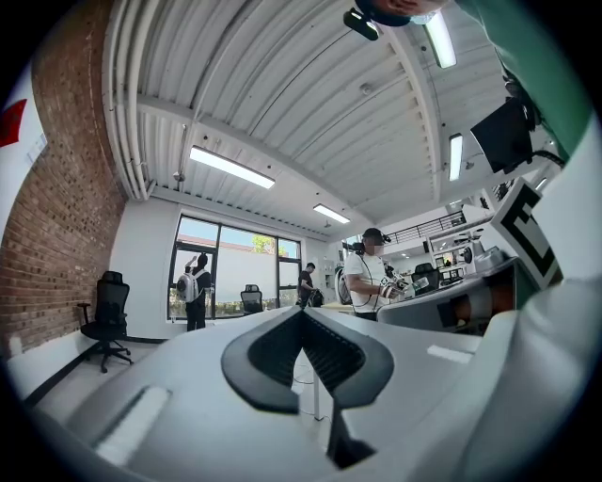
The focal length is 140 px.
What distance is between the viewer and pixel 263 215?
11.775 ft

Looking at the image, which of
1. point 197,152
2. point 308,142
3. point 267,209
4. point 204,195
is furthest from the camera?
point 267,209

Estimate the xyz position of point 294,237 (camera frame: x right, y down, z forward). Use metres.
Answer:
(-0.097, -0.005, 4.410)

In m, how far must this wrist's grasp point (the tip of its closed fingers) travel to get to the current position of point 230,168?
1.955

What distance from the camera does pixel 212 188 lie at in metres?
2.434

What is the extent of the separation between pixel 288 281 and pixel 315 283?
79.8 centimetres

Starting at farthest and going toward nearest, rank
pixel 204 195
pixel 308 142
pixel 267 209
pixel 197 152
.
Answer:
pixel 267 209 → pixel 204 195 → pixel 308 142 → pixel 197 152

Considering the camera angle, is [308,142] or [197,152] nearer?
[197,152]

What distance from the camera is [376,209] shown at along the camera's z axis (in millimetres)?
3460

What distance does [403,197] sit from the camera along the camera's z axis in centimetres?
290.3

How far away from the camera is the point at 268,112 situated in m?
1.274

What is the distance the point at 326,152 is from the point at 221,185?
195.5cm

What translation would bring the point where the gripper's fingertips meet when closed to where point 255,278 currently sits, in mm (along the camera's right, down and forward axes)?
(-1077, 963, 3283)

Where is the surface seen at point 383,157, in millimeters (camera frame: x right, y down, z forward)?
(1379, -1297, 1898)

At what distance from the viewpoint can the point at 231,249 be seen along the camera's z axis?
3201 mm

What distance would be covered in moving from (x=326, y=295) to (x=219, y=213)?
3495 millimetres

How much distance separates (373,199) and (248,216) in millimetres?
3029

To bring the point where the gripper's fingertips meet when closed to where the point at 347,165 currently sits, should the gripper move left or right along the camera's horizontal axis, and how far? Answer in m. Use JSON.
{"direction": "right", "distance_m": 0.804}

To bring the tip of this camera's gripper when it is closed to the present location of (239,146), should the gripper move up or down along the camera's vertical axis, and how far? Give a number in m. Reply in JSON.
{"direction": "up", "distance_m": 1.165}

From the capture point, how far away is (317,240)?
196.16 inches

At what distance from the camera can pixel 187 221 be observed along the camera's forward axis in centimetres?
263.7

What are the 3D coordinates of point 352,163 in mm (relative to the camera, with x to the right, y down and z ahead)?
(880, -1209, 2050)

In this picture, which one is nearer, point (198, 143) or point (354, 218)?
point (198, 143)

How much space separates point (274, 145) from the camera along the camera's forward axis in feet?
5.632

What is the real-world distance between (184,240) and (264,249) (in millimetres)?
1992

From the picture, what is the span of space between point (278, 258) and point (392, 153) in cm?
357.8

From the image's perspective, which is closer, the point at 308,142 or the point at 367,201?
the point at 308,142
